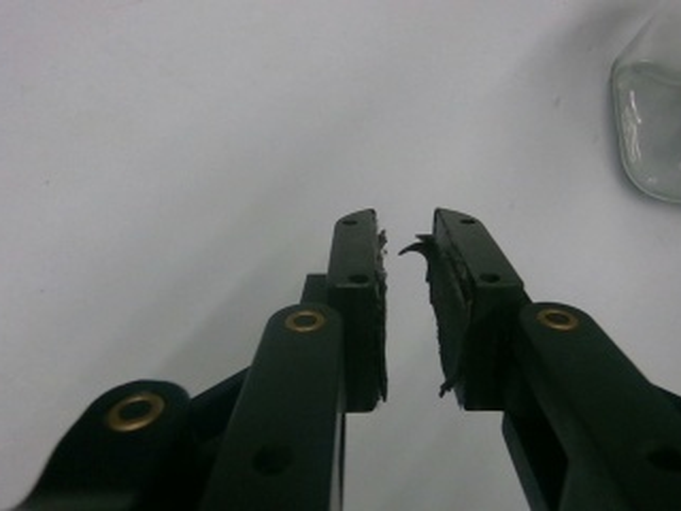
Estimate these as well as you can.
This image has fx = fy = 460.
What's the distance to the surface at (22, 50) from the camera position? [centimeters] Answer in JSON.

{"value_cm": 19.0}

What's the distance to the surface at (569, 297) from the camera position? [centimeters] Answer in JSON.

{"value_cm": 16.5}

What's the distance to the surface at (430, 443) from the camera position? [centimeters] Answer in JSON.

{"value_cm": 15.0}

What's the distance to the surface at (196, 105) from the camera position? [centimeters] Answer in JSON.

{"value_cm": 18.5}

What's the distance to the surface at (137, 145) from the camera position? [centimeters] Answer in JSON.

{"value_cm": 17.9}

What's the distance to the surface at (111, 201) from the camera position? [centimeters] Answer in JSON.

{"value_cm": 17.3}

